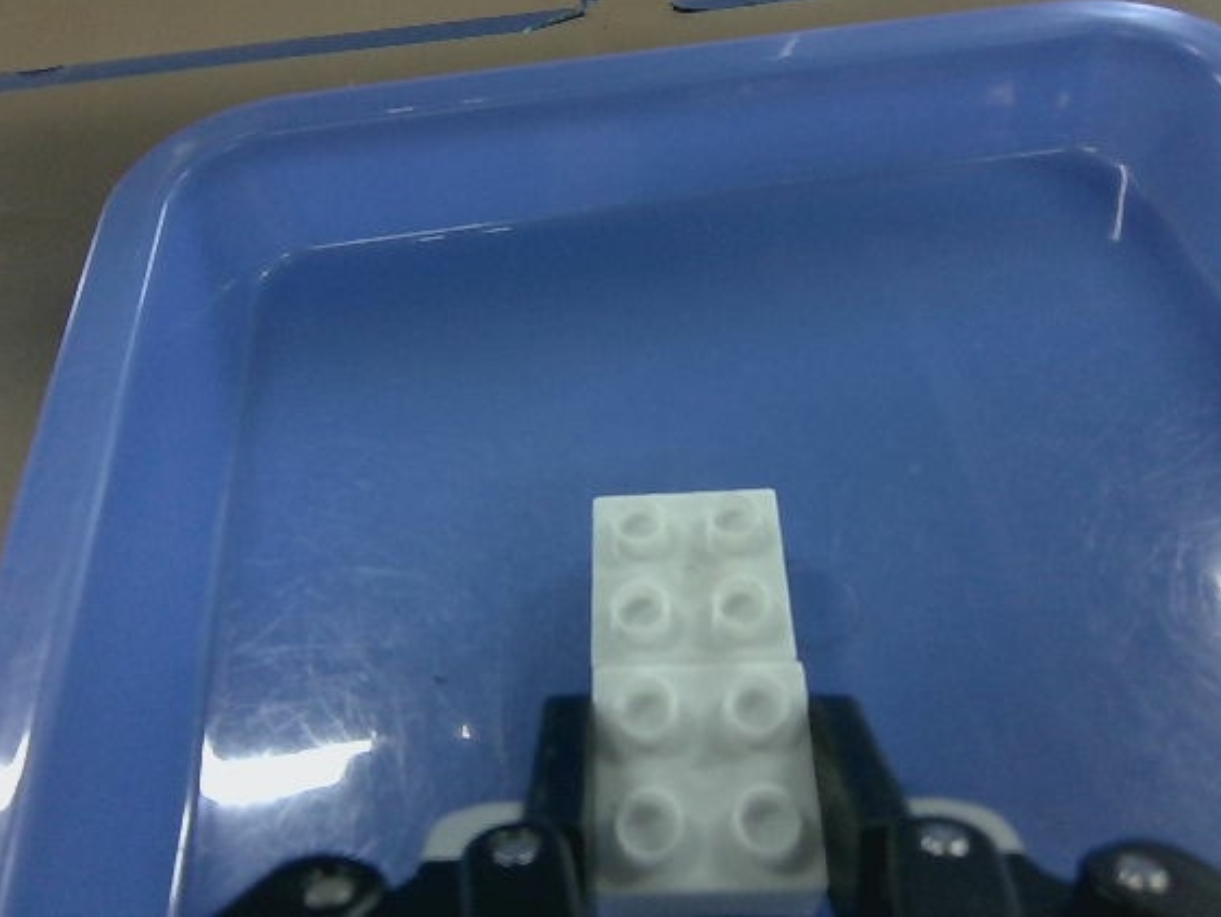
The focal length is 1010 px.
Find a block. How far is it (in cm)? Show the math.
Pixel: (687, 563)
Endpoints: (593, 580), (784, 574)
Span in the image = sqrt((784 - 593)^2 + (580 - 574)^2) = 191 px
True span: about 3.2 cm
Depth = focal length * true span / span in the image = 1010 * 3.2 / 191 = 16.9 cm
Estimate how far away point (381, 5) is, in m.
0.333
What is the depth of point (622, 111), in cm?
24.2
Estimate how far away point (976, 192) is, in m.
0.256
